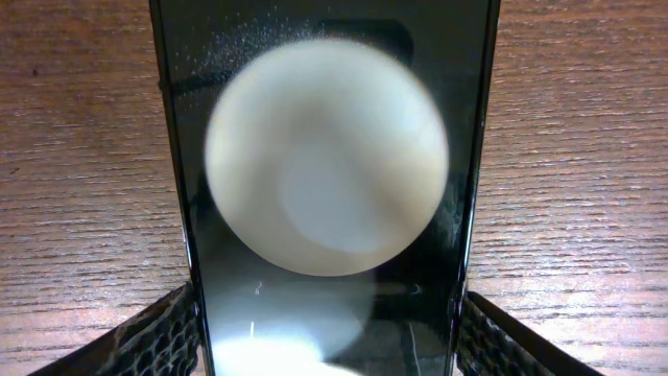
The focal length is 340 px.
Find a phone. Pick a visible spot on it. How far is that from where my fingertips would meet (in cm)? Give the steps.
Where the fingertips would meet: at (330, 308), depth ≈ 9.5 cm
Phone: at (374, 318), depth ≈ 9.3 cm
Ahead = object depth - fingertip depth = 9.3 - 9.5 = -0.2 cm
Right of the fingertips ≈ 1.2 cm
Down from the fingertips ≈ 0.2 cm
Total distance = √(ahead² + right² + down²) = √((-0.2)² + 1.2² + 0.2²) = 1.2 cm
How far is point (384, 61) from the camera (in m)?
0.07
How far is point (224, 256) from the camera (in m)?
0.09
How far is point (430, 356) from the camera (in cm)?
9.8
